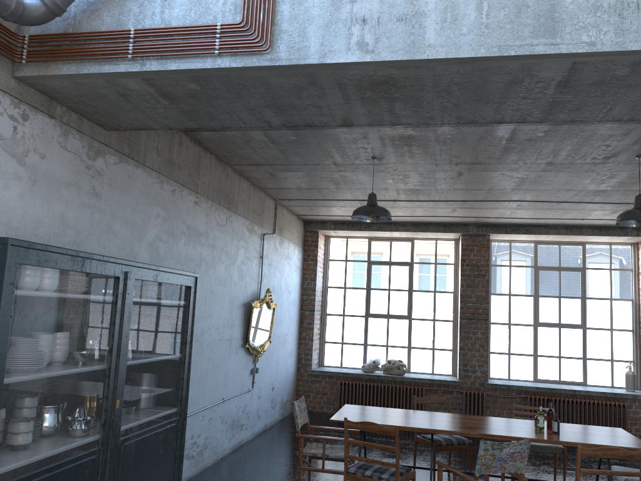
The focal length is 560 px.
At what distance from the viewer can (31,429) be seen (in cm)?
311

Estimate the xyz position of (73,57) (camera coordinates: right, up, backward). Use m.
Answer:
(-1.57, 1.16, -3.53)

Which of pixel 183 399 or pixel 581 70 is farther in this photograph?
pixel 183 399

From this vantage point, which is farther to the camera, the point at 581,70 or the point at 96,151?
the point at 96,151

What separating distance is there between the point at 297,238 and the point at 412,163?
180 inches

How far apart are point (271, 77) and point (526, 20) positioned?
4.92 feet

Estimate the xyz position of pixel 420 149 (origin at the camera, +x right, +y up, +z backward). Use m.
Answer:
(1.15, 1.03, -6.35)

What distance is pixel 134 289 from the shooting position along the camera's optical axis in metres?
4.13

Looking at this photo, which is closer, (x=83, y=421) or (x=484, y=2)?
(x=484, y=2)

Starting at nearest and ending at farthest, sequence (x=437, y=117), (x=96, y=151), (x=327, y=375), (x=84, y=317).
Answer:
(x=84, y=317)
(x=437, y=117)
(x=96, y=151)
(x=327, y=375)

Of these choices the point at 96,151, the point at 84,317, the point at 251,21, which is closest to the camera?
the point at 251,21

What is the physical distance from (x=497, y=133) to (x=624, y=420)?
7.11 meters

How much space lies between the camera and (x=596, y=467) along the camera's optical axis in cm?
796

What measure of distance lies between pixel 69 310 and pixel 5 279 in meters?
0.59

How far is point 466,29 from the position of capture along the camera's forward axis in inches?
121

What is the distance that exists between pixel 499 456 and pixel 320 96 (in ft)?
11.0

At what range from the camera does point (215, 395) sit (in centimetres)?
716

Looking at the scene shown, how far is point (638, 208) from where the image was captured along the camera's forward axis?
6.02 meters

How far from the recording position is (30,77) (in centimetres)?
364

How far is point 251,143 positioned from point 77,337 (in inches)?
138

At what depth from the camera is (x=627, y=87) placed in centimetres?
332

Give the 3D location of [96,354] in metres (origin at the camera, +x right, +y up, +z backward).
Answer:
(-1.49, -0.76, -3.68)

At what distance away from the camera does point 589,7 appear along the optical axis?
2946mm
